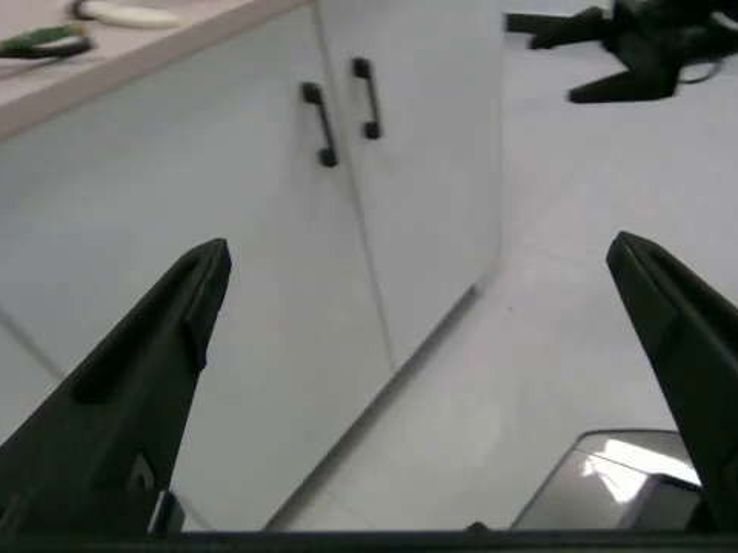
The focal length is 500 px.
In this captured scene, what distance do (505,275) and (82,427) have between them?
1.223 meters

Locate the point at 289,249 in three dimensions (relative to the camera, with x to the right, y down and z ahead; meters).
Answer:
(-0.098, -0.033, 0.624)

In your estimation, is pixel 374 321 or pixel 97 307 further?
pixel 374 321

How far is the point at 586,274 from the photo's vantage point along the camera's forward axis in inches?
47.26

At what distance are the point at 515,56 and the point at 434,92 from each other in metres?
1.699

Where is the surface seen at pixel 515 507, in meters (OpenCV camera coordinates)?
(0.248, 0.392, 0.840)

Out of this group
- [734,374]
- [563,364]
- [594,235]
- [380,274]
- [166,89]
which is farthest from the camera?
[594,235]

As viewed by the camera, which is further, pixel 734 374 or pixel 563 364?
pixel 563 364

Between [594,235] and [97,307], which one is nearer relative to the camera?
[97,307]

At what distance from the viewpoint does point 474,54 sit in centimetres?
79.2

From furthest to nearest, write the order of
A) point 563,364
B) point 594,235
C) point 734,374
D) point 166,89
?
point 594,235 → point 563,364 → point 166,89 → point 734,374

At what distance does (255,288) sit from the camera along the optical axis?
60.1 cm

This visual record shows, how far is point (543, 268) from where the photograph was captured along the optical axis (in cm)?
123.7

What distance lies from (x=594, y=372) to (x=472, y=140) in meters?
0.527

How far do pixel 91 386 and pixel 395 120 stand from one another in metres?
0.658

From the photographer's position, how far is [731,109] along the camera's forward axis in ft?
5.419

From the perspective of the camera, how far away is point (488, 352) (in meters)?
1.082

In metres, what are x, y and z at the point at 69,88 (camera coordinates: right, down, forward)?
(-0.223, -0.140, 0.384)

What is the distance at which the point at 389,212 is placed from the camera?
0.758 m

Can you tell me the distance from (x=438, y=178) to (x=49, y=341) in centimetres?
59.0

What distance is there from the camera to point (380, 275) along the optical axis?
78.8 cm

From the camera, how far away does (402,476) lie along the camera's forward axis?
2.993 ft

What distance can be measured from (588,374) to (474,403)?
0.239m
